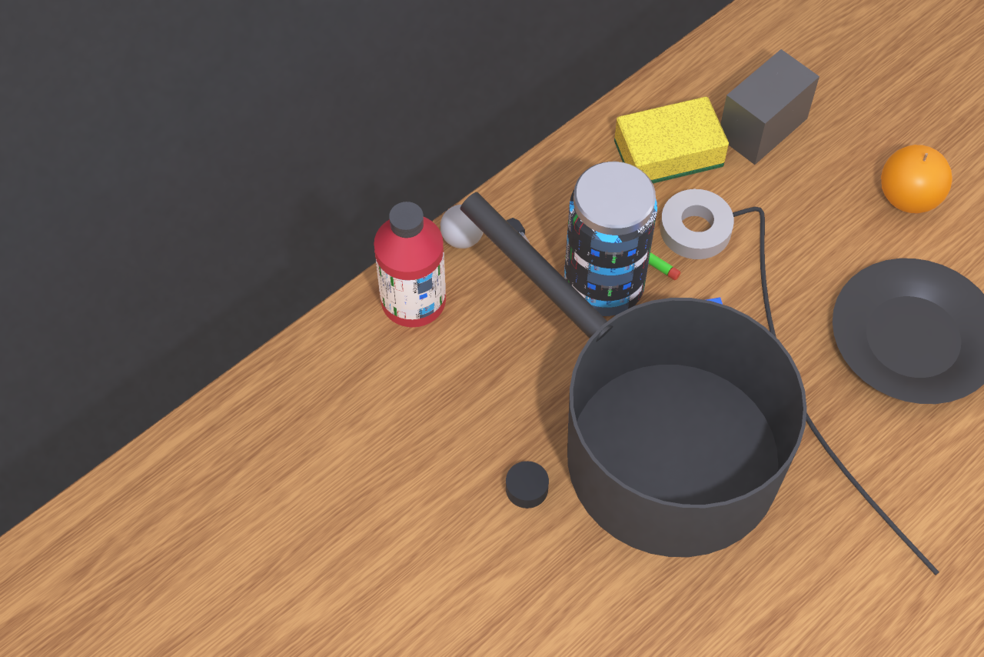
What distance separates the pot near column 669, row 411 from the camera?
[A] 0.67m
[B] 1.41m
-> [B]
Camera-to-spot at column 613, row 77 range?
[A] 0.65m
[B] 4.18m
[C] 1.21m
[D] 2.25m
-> [D]
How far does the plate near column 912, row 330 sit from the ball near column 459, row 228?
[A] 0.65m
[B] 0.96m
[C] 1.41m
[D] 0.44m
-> [D]
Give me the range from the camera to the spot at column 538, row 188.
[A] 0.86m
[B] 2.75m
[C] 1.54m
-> [C]
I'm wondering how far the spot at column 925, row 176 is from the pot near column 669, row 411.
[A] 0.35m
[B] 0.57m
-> [A]
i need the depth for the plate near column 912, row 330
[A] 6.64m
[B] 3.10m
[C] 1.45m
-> [C]
